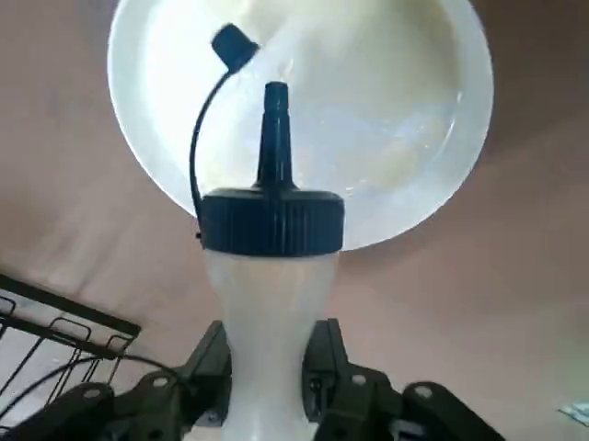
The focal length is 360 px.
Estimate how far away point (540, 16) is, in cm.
14.4
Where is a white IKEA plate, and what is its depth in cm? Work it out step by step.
Pixel: (389, 77)
Opposite edges: (121, 124), (488, 124)
Apparent span = 488 - 121 = 367 px
Physical span ≈ 18.1 cm
Distance = focal length × physical span / apparent span = 360 × 18.1 / 367 = 17.8 cm
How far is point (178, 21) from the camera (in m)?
0.156
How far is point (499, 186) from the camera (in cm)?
21.1
